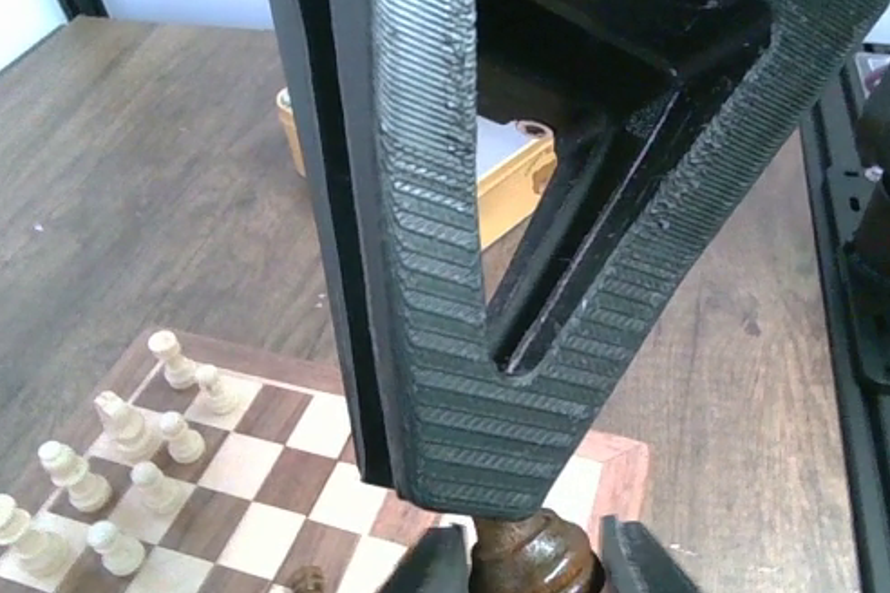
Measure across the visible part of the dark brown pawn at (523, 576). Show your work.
Real size ≈ 1.7 cm
Edge pixels: (468, 584), (601, 566)
Size in pixels = √((601 - 468)² + (584 - 566)²) = 134 px
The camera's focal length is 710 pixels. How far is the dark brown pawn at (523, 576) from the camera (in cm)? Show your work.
Distance from the camera = focal length · real size / size in pixels = 710 · 1.7 / 134 = 9.0 cm
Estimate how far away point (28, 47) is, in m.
0.710
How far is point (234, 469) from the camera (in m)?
0.336
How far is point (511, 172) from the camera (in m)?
0.456
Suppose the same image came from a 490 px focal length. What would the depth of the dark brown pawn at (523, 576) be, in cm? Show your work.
Distance from the camera = focal length · real size / size in pixels = 490 · 1.7 / 134 = 6.2 cm
